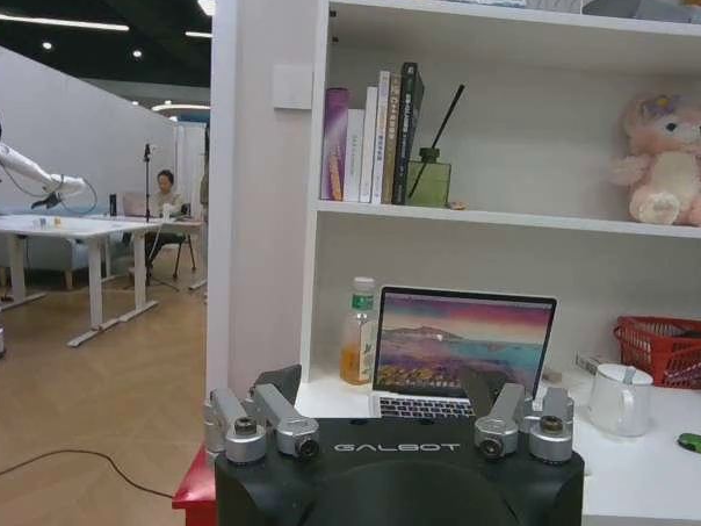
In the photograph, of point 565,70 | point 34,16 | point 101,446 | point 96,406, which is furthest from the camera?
point 34,16

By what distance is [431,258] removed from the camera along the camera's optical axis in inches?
42.11

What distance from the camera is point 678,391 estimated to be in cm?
93.6

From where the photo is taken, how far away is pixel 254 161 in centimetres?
104.0

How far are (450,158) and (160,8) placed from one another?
5.685 m

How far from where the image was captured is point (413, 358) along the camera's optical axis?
0.800 m

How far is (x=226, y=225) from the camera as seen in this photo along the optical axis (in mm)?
1053

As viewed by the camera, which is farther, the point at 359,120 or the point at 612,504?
the point at 359,120

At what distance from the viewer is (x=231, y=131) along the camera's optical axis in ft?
3.356

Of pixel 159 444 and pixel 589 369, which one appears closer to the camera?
pixel 589 369

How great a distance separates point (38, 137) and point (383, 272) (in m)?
4.644

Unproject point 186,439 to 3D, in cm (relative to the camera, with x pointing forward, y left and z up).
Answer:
(197.0, 71.3, -76.6)

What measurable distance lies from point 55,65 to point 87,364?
14.931 feet

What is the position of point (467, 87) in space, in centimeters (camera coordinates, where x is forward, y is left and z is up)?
(101.0, -25.8, 38.8)

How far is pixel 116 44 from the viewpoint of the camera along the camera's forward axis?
5.486m

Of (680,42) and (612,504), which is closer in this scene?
(612,504)

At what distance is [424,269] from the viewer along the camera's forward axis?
1.074m

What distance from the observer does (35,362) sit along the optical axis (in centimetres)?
262.9

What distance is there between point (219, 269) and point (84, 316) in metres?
3.005

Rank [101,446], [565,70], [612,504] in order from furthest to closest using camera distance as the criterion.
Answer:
[101,446], [565,70], [612,504]

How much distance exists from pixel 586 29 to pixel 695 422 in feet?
2.382

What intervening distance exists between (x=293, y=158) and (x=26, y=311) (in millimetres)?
3476

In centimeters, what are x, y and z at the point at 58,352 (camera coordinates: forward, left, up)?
(280.0, 178.9, -54.9)
